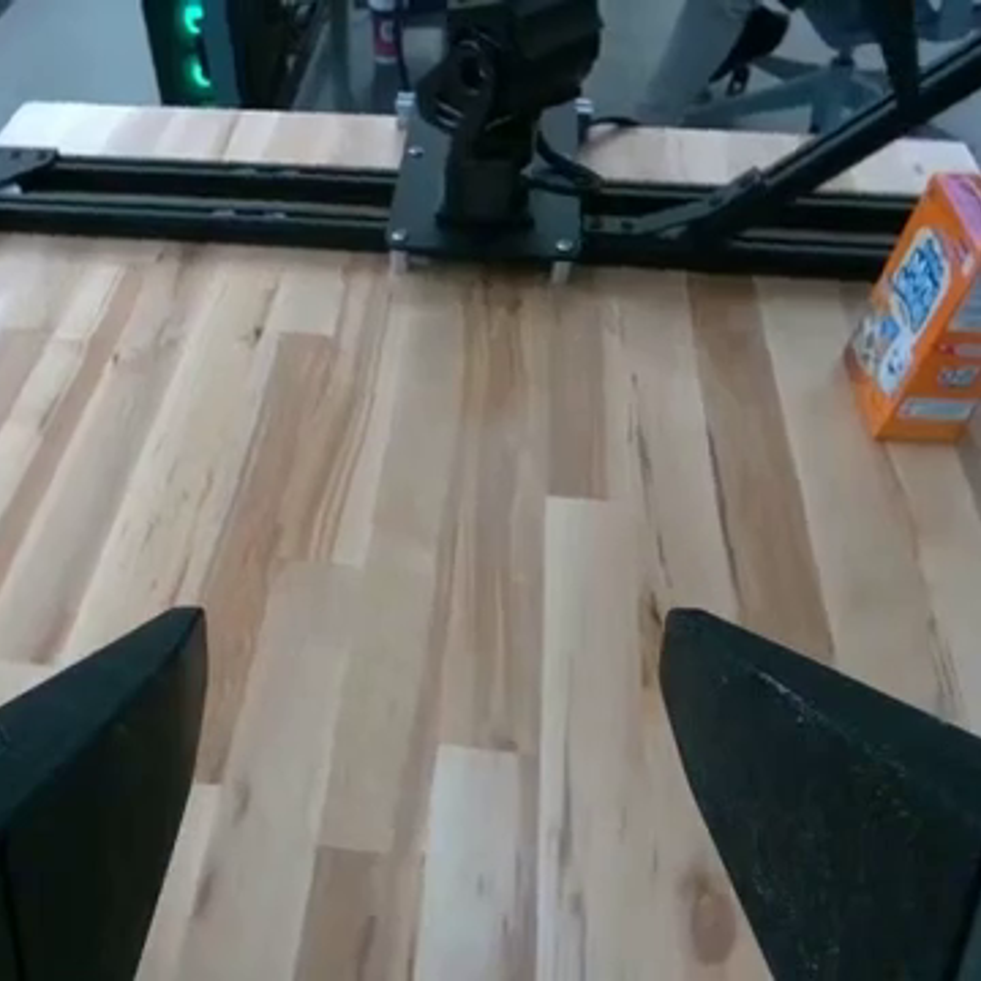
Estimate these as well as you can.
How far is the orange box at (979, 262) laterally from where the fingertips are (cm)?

26.8 centimeters right

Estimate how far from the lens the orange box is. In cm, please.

roughly 39.7 centimeters

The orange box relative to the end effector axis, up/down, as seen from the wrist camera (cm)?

2.0 centimeters up

